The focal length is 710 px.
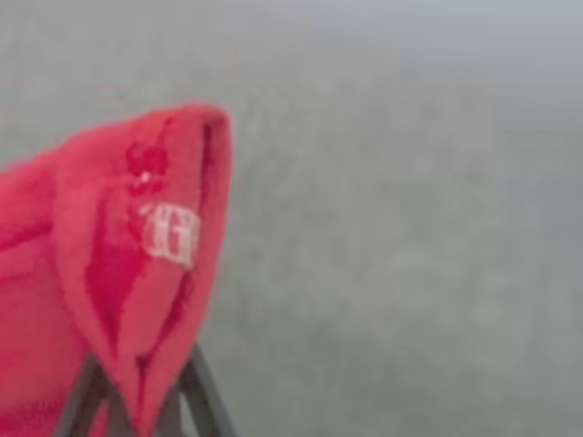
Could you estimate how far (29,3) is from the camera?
232 millimetres

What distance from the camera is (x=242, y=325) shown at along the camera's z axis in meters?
0.205

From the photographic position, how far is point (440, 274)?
0.742 feet

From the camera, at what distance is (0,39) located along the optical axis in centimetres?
22.4

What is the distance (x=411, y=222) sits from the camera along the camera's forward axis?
0.231 metres

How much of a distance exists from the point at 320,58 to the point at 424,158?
4.8cm

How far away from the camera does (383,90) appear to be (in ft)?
0.815

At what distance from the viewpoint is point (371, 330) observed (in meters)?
0.214

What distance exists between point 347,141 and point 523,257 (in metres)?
0.063

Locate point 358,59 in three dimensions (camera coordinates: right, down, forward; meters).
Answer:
(0.022, -0.054, 0.252)

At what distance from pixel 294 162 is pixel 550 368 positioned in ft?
0.309

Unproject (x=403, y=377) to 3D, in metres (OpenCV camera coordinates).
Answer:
(0.030, 0.045, 0.210)

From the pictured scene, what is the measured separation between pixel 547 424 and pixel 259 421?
8.0cm

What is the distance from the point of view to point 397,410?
20.6 cm

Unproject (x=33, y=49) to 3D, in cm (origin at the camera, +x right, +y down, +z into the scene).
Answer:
(-8.5, -5.7, 22.6)

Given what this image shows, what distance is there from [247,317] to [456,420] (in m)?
0.063

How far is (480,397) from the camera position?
21.4 cm

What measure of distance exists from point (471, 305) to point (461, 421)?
0.112 feet
